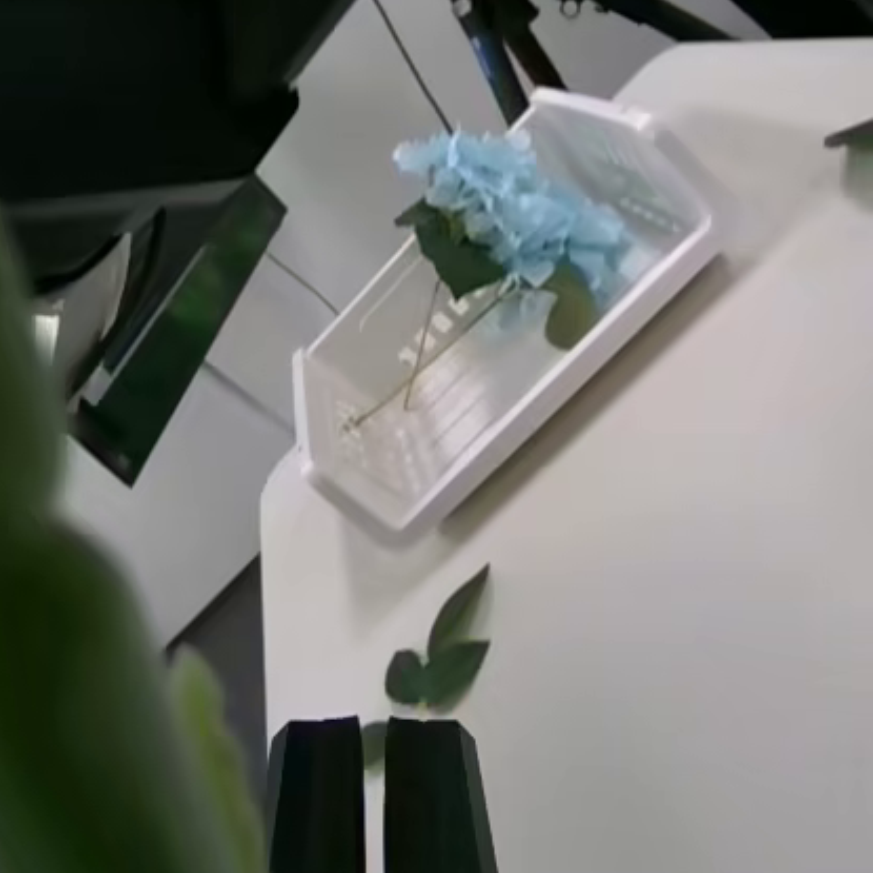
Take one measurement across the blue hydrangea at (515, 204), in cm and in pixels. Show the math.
Physical size: about 18.9 cm
Edges: (439, 136), (612, 290)
Apparent size = sqrt((612 - 439)^2 + (290 - 136)^2) = 232 px
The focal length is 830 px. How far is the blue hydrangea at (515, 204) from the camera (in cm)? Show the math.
Depth = focal length * physical size / apparent size = 830 * 18.9 / 232 = 67.6 cm
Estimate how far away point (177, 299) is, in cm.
178.3
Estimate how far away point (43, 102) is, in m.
0.151
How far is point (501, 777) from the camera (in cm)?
45.4
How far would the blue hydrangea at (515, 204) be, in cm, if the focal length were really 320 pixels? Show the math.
Depth = focal length * physical size / apparent size = 320 * 18.9 / 232 = 26.1 cm
